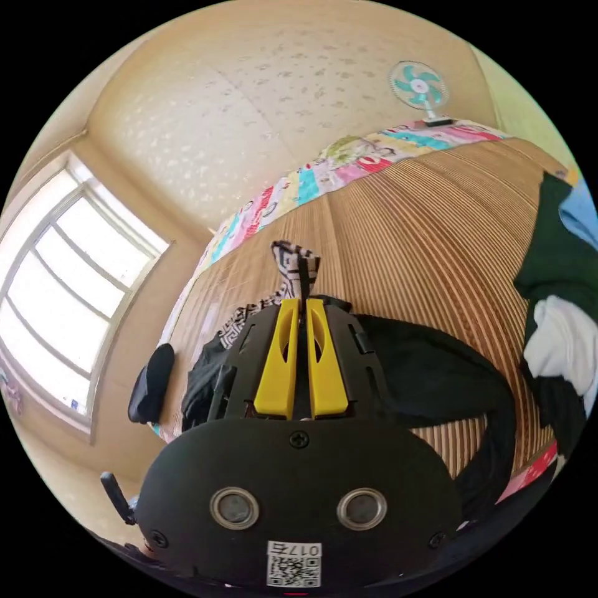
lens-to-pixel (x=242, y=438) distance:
0.043 meters.
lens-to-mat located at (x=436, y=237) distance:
0.251 meters.
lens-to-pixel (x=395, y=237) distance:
0.307 meters.
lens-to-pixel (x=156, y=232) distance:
1.306 meters.
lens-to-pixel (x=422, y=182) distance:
0.343 meters.
